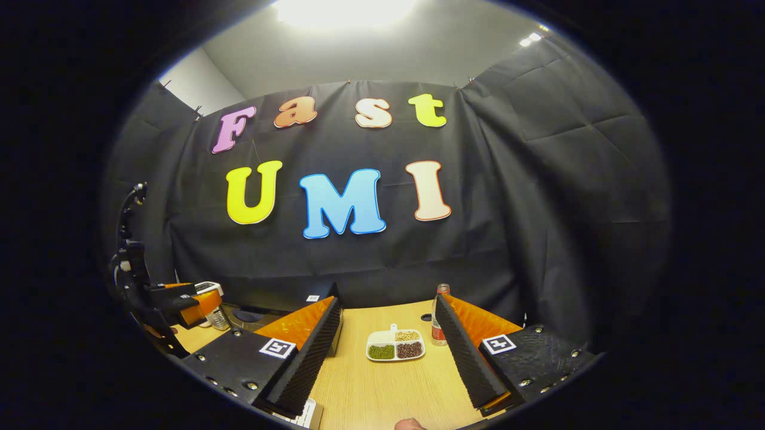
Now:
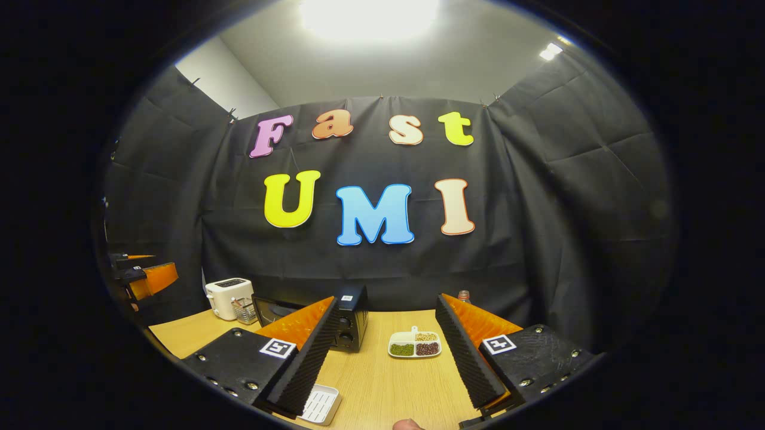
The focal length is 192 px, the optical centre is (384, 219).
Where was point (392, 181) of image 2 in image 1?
[359, 167]
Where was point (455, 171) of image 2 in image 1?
[428, 153]
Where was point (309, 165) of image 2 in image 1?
[271, 155]
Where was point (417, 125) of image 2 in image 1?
[386, 108]
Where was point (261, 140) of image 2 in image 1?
[223, 134]
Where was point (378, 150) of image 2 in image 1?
[344, 135]
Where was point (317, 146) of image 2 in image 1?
[280, 135]
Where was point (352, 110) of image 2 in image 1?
[317, 96]
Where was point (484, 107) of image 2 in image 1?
[458, 90]
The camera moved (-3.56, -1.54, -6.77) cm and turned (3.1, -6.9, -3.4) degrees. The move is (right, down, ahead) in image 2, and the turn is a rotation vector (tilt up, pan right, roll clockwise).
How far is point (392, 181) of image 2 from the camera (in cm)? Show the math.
Same point in image 1: (359, 167)
Lens distortion: too large to triangulate
Depth by eye ~ 87.8 cm
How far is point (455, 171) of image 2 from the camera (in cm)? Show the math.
Same point in image 1: (428, 153)
Lens distortion: too large to triangulate
Depth by eye ~ 88.9 cm
